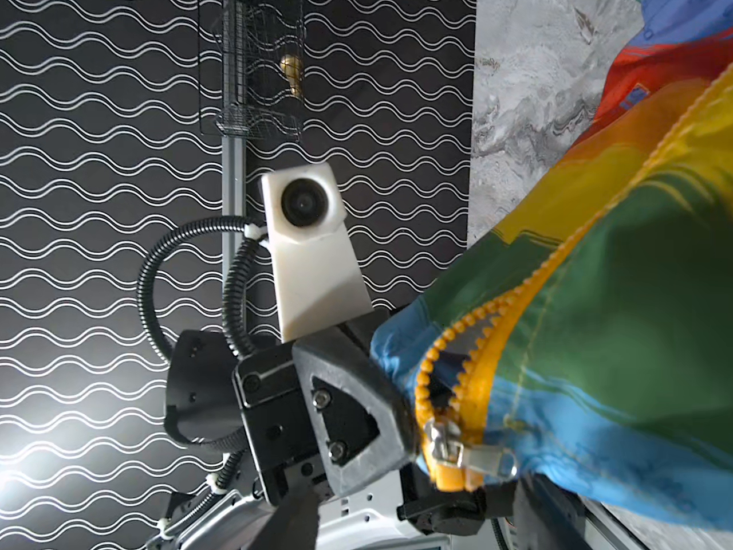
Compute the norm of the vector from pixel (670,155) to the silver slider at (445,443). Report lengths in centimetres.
9.1

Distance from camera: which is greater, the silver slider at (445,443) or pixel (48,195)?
pixel (48,195)

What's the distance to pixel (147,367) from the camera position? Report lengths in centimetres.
66.0

